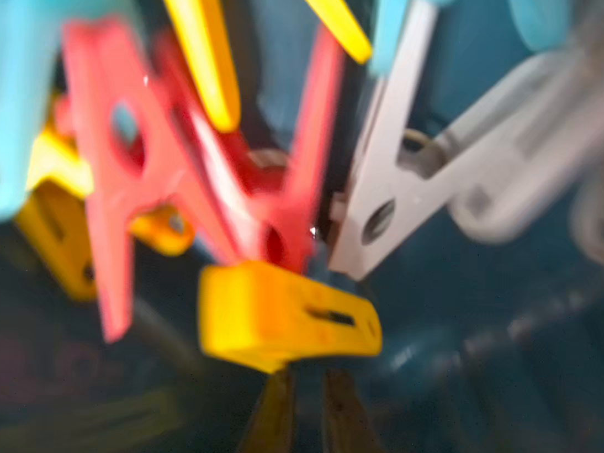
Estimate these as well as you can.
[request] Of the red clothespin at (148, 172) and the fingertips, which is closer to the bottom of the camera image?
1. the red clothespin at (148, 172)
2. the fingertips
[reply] 2. the fingertips
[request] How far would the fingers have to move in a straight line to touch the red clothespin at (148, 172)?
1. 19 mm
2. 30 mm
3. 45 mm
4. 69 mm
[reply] 4. 69 mm
